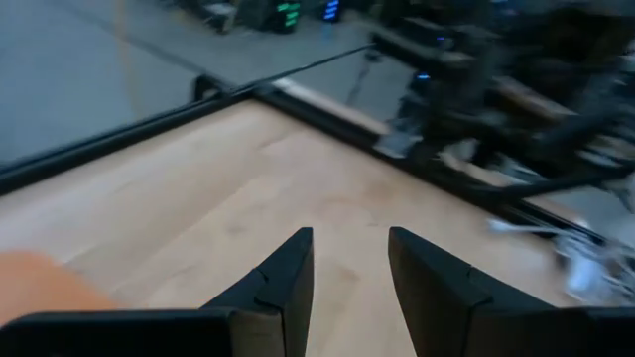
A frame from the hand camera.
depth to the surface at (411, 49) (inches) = 37
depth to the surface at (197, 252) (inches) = 13
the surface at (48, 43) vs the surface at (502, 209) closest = surface at (502, 209)
